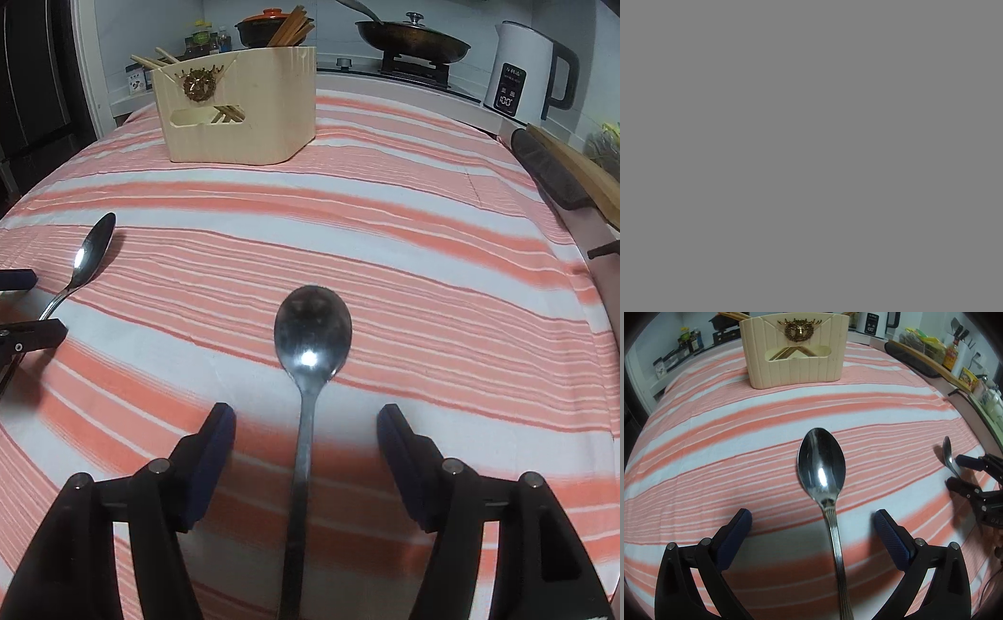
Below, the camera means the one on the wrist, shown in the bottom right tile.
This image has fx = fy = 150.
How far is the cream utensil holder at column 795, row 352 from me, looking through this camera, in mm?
Around 158 mm.
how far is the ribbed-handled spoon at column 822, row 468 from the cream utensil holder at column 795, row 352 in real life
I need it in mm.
Around 173 mm.
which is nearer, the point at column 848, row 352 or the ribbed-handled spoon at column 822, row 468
The ribbed-handled spoon at column 822, row 468.
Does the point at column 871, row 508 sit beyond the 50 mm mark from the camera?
Yes.
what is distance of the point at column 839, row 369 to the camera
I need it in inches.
Around 7.9 in.
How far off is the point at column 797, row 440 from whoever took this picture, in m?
Around 0.147 m.
